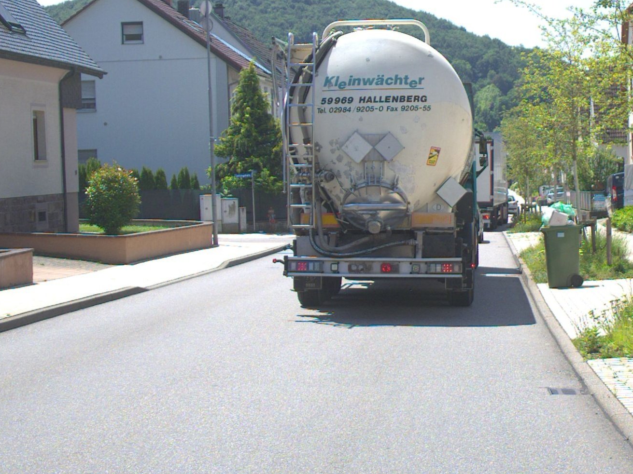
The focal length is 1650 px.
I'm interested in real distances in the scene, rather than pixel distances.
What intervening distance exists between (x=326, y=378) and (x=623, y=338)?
364 cm

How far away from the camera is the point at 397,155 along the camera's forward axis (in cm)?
2080

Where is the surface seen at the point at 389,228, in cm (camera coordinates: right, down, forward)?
(92, -11, 2093)

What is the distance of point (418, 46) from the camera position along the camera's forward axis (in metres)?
21.1

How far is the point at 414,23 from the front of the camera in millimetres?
21500

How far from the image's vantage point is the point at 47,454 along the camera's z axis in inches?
403

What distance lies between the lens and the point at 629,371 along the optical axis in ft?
47.8

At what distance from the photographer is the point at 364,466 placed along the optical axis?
31.8ft

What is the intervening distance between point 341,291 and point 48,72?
2012 cm

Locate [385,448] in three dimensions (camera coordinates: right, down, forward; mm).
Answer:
(429, 1307, 10255)

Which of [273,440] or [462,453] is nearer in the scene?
[462,453]

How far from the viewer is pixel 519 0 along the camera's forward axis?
3087cm

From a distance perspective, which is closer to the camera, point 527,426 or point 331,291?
point 527,426

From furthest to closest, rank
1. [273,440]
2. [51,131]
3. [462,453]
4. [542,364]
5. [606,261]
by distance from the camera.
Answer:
1. [51,131]
2. [606,261]
3. [542,364]
4. [273,440]
5. [462,453]

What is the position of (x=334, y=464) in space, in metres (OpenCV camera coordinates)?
(0.11, 1.34, 9.86)

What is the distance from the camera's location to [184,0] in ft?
261

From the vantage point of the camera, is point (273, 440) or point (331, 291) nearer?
point (273, 440)

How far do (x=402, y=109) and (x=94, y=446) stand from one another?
36.1ft

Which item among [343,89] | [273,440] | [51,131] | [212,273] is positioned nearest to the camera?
[273,440]

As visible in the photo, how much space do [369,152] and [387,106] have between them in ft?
2.07

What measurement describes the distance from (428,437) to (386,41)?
433 inches

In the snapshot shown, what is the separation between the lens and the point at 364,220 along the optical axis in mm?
21504

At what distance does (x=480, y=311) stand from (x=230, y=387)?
9550mm
